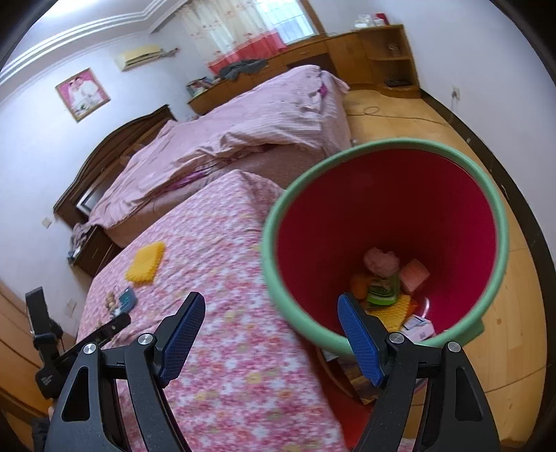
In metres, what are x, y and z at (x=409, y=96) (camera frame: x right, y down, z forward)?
(1.354, -1.407, 1.467)

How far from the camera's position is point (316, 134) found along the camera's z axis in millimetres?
590

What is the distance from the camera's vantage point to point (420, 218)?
26.0 centimetres

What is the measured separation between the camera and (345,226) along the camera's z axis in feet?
1.02

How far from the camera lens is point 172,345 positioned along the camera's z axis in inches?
2.82

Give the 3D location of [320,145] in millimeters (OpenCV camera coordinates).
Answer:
(143, -278, 599)

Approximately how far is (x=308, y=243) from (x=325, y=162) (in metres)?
0.11

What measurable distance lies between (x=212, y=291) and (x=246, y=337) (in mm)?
75

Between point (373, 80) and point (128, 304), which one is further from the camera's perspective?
point (373, 80)

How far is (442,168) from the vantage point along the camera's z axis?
18.0cm

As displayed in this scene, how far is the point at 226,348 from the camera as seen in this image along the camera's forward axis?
177mm

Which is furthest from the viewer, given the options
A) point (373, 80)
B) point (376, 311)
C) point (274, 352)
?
point (373, 80)

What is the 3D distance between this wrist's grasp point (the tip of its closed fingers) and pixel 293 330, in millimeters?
60

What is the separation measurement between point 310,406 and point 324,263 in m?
0.22

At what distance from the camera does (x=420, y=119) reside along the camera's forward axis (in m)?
1.21

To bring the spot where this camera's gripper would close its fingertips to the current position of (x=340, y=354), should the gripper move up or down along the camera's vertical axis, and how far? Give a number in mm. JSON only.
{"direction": "down", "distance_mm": 44}

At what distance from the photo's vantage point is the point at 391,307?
0.30 metres

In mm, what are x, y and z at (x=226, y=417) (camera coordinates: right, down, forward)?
(-38, 147, 128)

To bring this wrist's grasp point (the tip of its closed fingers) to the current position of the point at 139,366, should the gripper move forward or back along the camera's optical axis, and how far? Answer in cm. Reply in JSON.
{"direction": "back", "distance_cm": 7.4}

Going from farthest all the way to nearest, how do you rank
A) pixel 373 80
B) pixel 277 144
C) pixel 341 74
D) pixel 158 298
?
pixel 341 74 > pixel 373 80 > pixel 277 144 > pixel 158 298

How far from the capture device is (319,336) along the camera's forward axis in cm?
13.7

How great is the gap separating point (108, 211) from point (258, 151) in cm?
150.6

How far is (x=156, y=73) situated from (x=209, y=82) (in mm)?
913

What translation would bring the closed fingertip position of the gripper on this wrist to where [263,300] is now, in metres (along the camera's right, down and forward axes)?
(-0.010, 0.021, 0.065)

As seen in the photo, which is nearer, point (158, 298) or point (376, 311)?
point (158, 298)

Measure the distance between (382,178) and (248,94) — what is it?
6.390ft

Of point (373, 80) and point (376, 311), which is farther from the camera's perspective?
point (373, 80)
